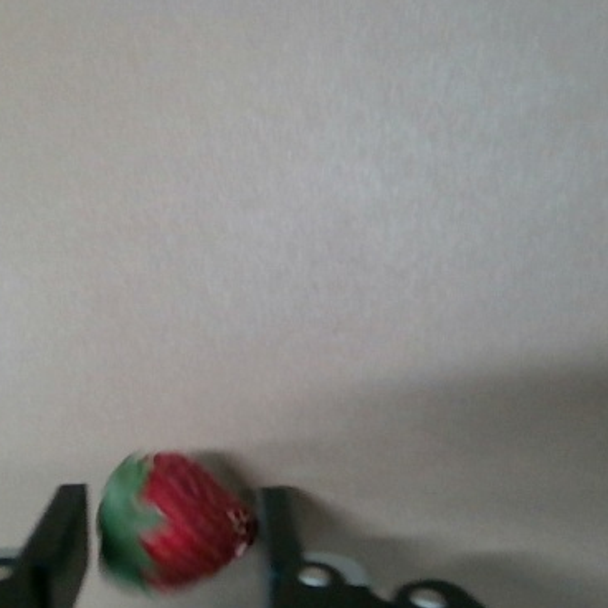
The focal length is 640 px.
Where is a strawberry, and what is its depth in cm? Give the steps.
Pixel: (174, 526)
Edges: (109, 479), (216, 572)
Size in the image = √((216 − 109)² + (572 − 479)²) = 142 px
Actual size ≈ 3.1 cm
Distance = focal length × actual size / size in the image = 640 × 3.1 / 142 = 14.0 cm
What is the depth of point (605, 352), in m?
0.127
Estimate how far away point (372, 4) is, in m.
0.146
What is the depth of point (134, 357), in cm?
17.6
